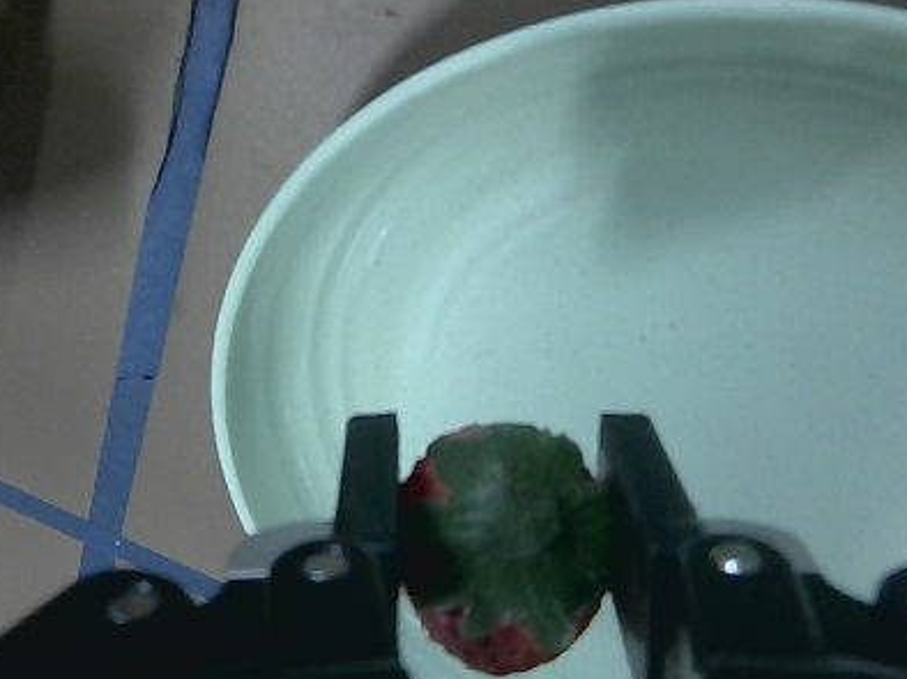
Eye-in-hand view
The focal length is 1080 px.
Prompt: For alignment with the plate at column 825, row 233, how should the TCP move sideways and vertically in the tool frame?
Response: 5.5cm right and 3.0cm up

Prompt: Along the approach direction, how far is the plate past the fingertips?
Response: 2.9cm

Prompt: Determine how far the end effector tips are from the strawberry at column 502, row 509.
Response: 2.9cm

